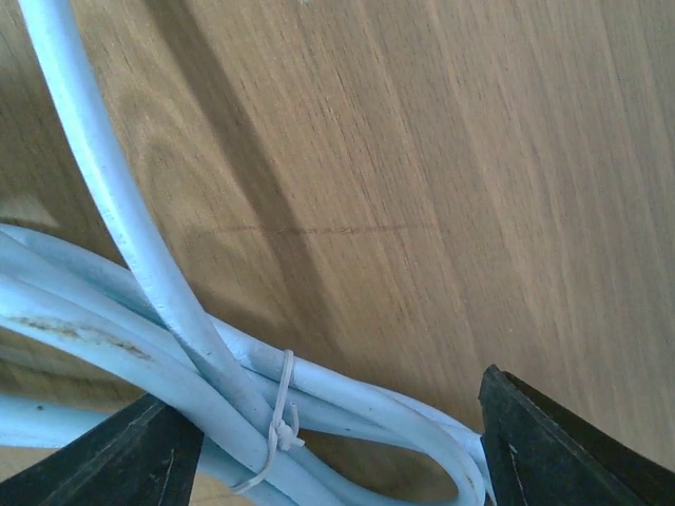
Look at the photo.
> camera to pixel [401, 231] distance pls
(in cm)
11.2 centimeters
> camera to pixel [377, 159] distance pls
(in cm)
10.7 centimeters
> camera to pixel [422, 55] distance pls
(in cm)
10.4 centimeters
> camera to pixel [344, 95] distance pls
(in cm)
10.3 centimeters
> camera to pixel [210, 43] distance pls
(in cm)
9.5 centimeters
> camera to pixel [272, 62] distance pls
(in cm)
9.8 centimeters
